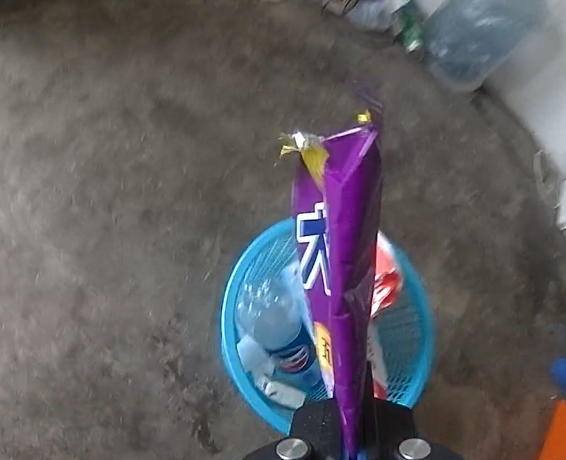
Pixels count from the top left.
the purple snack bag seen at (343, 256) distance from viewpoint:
0.070 meters.
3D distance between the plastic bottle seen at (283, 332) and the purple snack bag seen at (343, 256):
0.320 meters.
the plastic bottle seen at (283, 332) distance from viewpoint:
0.375 meters.
